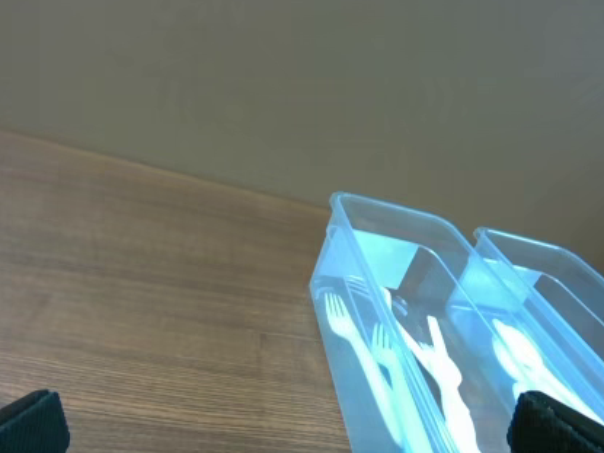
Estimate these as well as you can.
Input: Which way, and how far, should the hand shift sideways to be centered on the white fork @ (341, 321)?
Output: 3.9 cm to the right
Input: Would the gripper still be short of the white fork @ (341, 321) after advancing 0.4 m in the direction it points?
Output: No
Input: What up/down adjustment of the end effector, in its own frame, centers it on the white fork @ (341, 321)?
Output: 14.6 cm down
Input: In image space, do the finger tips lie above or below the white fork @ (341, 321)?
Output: Below
